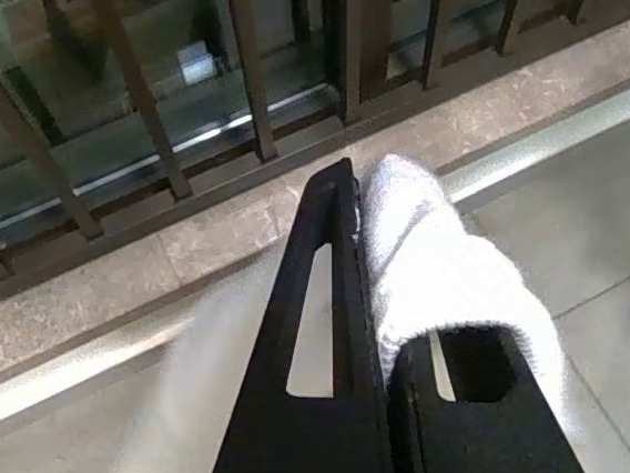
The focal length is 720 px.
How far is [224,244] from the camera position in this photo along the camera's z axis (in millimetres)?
1057

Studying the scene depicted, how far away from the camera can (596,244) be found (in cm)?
126.8

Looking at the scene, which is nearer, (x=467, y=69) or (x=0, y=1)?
(x=0, y=1)

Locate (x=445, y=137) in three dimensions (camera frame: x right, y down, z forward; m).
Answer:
(0.196, -0.152, 1.104)

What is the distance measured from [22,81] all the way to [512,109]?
729 mm

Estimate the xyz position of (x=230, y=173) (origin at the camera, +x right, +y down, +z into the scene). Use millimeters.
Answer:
(-122, -90, 1033)

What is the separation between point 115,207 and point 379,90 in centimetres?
41.3

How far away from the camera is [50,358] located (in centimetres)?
103.8

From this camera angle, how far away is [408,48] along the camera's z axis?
3.337 ft

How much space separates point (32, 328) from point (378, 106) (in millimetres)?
592

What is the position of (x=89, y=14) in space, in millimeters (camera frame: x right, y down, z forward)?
(-232, -227, 731)

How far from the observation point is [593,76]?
1.156 m

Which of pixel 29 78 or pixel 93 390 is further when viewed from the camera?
pixel 93 390

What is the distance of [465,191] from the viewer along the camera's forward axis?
125.3cm

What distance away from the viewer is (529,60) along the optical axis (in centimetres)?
114.7

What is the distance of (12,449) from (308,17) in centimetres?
83.1

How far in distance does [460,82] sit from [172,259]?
0.511m

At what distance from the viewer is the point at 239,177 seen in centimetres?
103.3

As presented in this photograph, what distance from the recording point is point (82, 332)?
3.350 ft

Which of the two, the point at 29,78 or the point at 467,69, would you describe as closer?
the point at 29,78

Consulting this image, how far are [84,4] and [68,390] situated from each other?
677 millimetres
